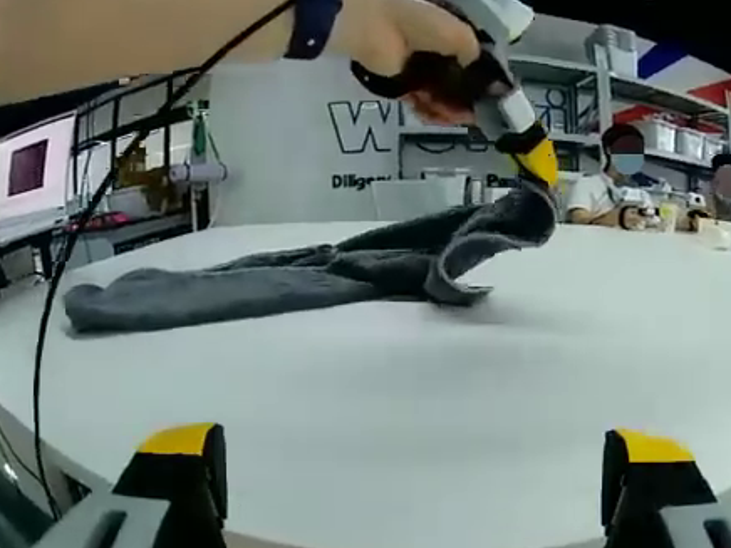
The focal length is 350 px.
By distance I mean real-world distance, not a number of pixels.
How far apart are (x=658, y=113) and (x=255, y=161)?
3.841m

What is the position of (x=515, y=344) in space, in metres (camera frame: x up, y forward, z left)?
(-0.063, 0.284, -0.129)

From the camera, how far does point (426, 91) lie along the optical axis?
23.8 cm

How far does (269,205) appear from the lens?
2.996 m

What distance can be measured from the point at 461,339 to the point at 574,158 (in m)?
2.973

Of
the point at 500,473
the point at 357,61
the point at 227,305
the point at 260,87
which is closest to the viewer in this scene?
the point at 500,473

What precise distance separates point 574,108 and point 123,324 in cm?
327.9

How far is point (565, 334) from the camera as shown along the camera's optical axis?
28.9 centimetres

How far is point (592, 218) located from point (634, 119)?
2.264 meters

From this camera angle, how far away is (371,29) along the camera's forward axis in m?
0.176

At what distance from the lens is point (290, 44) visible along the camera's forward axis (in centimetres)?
17.2

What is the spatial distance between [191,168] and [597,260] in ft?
8.363

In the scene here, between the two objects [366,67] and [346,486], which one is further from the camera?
[366,67]

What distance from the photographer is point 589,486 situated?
0.401 feet

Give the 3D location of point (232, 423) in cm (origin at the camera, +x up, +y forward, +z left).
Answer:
(-9.4, 20.0, 8.7)

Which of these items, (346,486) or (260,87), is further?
(260,87)

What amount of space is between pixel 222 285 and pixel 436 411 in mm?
311

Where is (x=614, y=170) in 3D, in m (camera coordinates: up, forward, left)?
(0.495, 1.311, -1.158)

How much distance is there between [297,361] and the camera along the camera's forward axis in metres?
0.281

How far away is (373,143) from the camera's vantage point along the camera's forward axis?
2.804m

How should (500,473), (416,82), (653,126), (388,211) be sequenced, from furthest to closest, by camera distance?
1. (653,126)
2. (388,211)
3. (416,82)
4. (500,473)

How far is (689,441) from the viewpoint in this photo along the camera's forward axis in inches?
4.79

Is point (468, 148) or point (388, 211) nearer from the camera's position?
point (388, 211)
